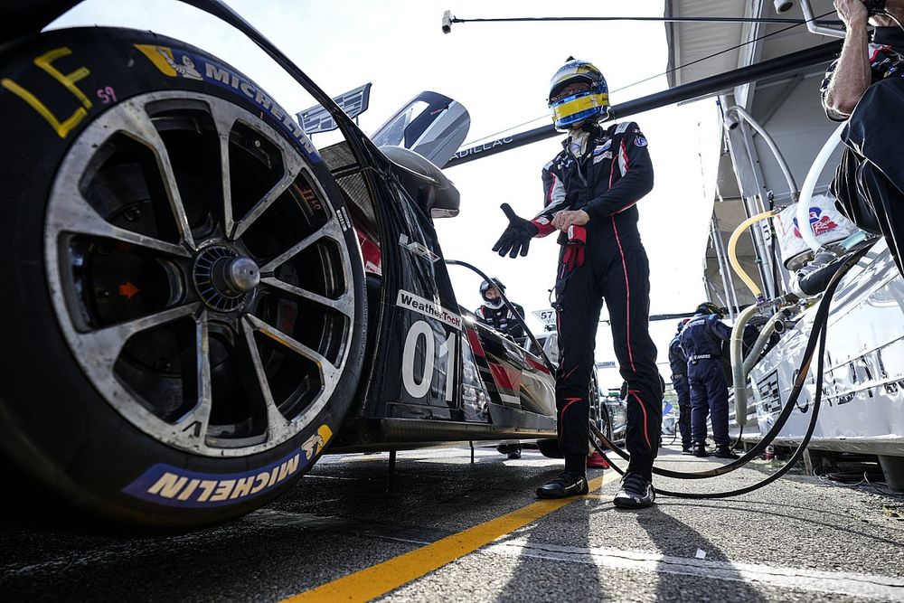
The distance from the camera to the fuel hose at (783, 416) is 2.4m.
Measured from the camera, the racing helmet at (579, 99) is 2.8m away.
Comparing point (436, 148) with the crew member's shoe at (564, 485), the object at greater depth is point (436, 148).
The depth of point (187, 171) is 1.4m.
